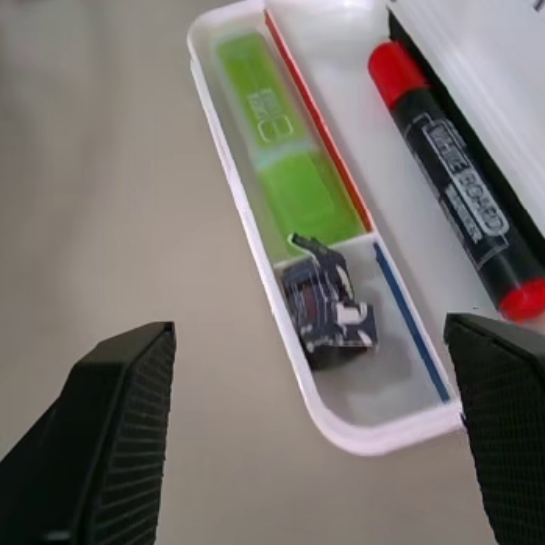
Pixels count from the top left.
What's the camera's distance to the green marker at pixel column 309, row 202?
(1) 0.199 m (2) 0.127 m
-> (1) 0.199 m
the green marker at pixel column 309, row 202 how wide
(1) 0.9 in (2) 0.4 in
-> (1) 0.9 in
